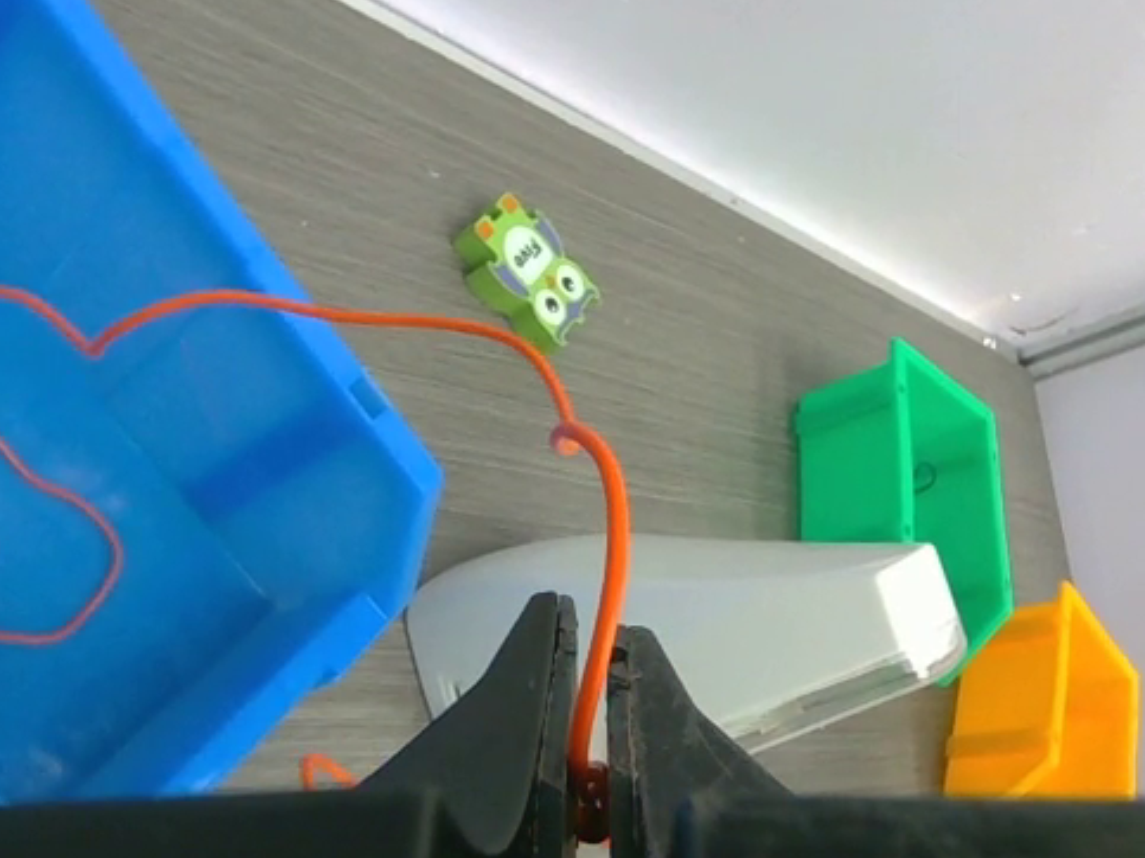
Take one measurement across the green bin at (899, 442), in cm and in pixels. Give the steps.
Real size ≈ 16.8 cm
Opposite edges: (806, 394), (1011, 577)
Apparent size = √((1011 − 806)² + (577 − 394)²) = 275 px
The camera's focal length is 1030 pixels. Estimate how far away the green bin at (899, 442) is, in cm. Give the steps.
Distance from the camera = focal length × real size ÷ apparent size = 1030 × 16.8 ÷ 275 = 62.9 cm
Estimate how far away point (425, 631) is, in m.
0.403
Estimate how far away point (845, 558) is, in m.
0.314
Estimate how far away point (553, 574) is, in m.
0.375
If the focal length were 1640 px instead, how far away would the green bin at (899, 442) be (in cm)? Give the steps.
Distance from the camera = focal length × real size ÷ apparent size = 1640 × 16.8 ÷ 275 = 100.2 cm
